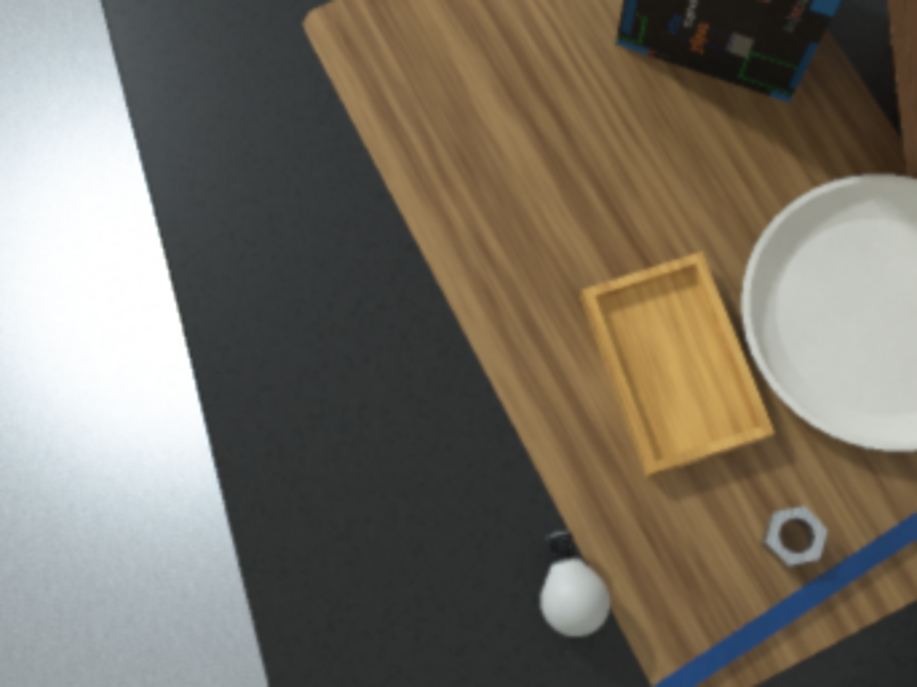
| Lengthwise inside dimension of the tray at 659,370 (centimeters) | 8.9 |
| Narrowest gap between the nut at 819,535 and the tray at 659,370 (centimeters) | 3.6 |
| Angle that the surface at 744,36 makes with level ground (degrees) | 90 |
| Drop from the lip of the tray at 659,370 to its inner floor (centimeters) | 0.8 |
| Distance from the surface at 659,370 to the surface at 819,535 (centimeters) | 11.1 |
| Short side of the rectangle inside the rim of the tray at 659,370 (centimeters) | 5.4 |
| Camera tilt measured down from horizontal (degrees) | 73 |
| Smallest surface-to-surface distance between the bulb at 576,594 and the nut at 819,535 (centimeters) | 7.9 |
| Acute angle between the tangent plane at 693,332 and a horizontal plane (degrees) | 0 |
